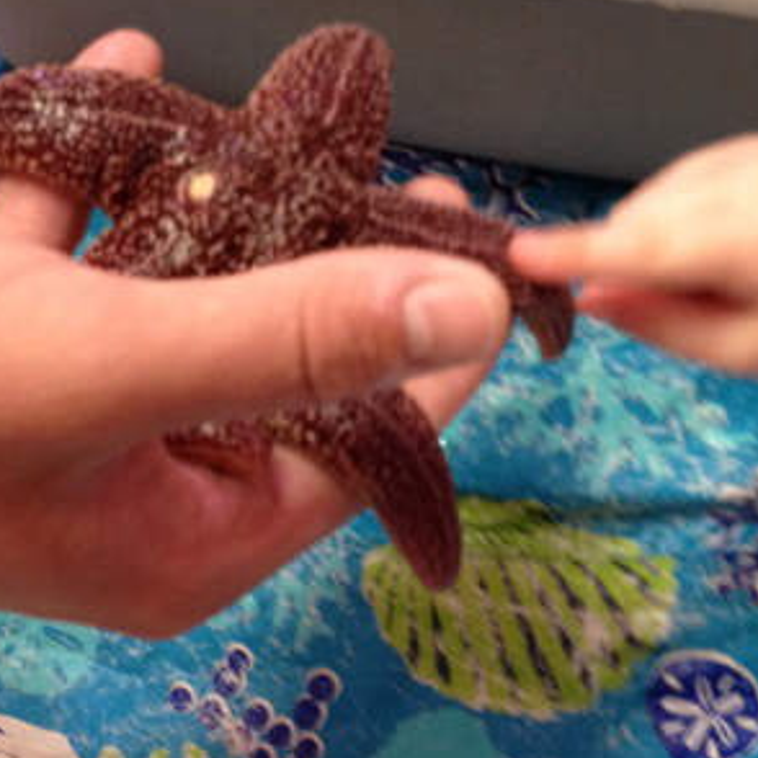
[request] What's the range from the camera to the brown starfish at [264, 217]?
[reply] 18.7 cm
